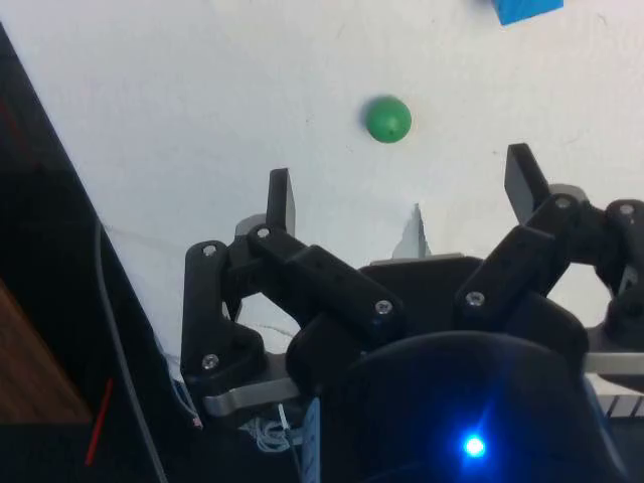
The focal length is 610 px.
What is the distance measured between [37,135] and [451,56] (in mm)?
1306

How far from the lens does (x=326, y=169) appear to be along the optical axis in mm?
665

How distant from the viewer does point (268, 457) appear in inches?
43.49

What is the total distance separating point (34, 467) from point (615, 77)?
1090 mm

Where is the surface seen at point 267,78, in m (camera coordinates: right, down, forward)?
(-0.054, -0.166, 0.587)

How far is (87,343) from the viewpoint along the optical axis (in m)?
1.278

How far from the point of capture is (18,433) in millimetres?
1138

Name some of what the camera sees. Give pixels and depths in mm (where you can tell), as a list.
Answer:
- green ball [387, 120]: 577 mm
- blue cube [528, 9]

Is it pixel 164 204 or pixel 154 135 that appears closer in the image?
pixel 154 135

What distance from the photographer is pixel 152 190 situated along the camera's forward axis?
693mm

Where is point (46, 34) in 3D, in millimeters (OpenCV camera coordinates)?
(-251, -197, 559)

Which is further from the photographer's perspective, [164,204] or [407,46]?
[164,204]

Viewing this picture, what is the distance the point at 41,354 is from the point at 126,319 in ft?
0.460

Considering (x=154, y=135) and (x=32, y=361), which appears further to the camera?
(x=32, y=361)

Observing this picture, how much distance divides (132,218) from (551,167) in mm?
477

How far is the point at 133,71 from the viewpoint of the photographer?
0.585 metres

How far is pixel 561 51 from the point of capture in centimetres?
56.3

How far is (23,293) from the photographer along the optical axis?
1.420 metres
